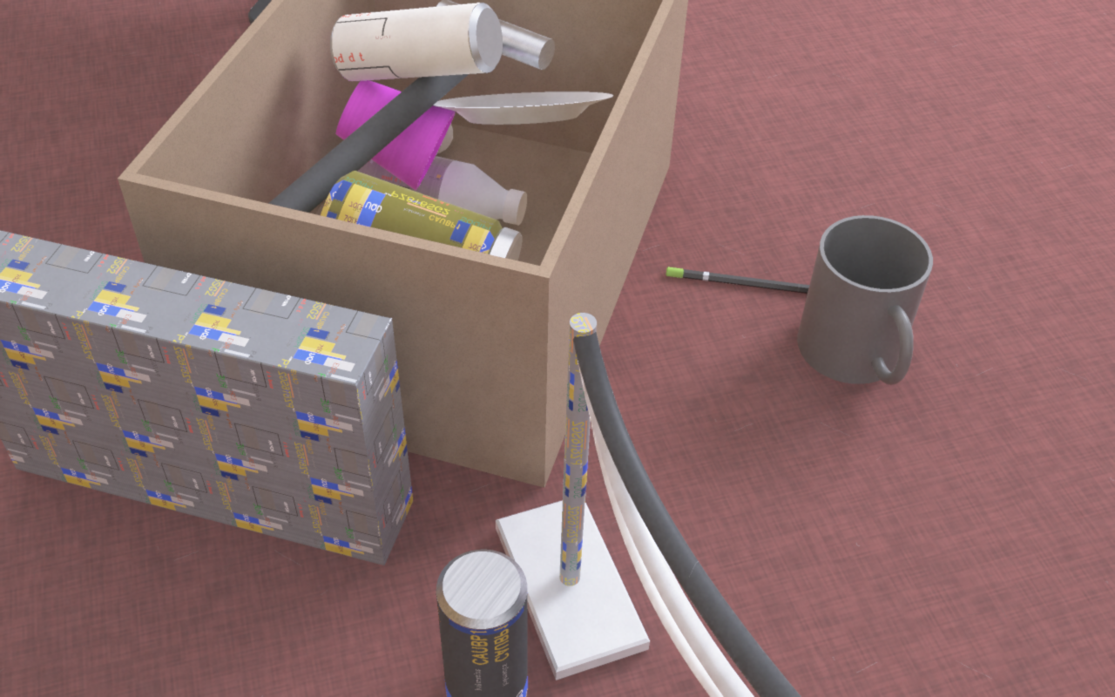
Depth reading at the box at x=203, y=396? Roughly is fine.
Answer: About 77 cm
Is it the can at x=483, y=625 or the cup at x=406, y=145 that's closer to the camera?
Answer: The can
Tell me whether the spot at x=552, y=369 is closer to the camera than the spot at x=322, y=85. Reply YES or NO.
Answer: YES
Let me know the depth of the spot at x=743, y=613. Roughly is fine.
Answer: About 84 cm
